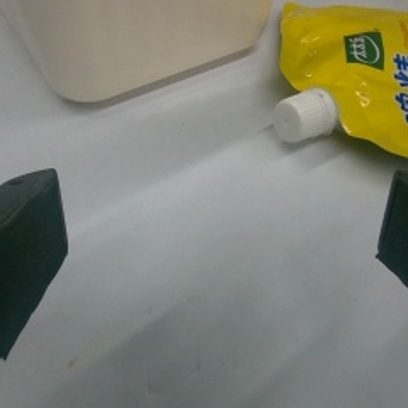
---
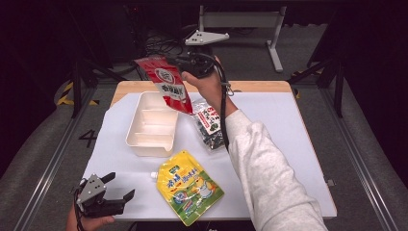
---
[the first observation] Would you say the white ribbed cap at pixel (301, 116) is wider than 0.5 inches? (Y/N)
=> Y.
